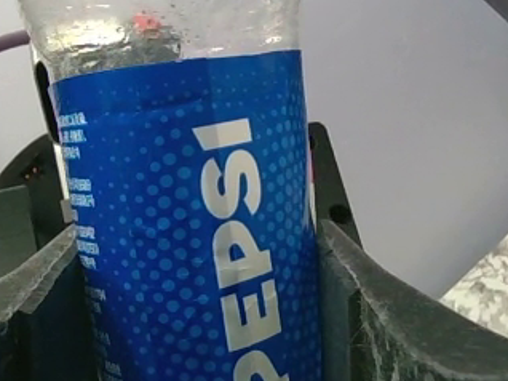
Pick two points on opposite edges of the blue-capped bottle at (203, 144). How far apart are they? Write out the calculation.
Real size ≈ 4.4 cm
Endpoints: (64, 155), (306, 137)
Size in pixels = sqrt((306 - 64)^2 + (155 - 137)^2) = 243 px
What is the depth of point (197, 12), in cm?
10.4
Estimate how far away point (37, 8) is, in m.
0.108
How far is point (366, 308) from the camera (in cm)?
9.0
